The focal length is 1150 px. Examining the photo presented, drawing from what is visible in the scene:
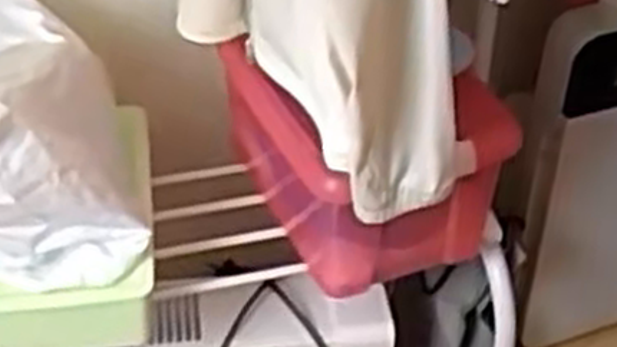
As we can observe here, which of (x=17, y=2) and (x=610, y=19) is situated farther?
(x=610, y=19)

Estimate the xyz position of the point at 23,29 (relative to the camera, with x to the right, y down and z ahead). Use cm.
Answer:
(-29.4, -14.9, 119.3)

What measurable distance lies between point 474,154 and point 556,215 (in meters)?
0.427

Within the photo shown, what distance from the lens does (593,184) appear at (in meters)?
1.520

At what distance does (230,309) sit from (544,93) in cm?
45.2

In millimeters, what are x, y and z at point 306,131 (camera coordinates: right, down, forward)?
(-2, -40, 1087)

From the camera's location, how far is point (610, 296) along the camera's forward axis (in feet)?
5.542

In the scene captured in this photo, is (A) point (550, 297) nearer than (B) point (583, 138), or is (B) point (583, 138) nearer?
(B) point (583, 138)

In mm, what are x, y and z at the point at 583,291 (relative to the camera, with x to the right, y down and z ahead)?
(398, 172, 1656)

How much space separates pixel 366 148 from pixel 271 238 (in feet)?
1.236

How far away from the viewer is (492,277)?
4.542 feet

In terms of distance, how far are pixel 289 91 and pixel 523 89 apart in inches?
22.13

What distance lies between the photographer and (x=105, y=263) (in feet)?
3.753

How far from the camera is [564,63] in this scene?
53.72 inches

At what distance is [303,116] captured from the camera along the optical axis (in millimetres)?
1078

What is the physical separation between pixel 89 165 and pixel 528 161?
61.0 centimetres

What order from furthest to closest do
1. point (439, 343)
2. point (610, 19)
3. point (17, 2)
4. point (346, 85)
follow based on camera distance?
1. point (439, 343)
2. point (610, 19)
3. point (17, 2)
4. point (346, 85)

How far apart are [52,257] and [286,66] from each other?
0.297 m

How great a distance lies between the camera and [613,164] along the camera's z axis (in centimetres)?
150.0

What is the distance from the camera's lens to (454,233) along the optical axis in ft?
4.029

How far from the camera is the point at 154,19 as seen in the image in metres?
1.294

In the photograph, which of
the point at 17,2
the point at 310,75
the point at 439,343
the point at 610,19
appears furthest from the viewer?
the point at 439,343

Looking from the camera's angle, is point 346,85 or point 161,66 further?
point 161,66
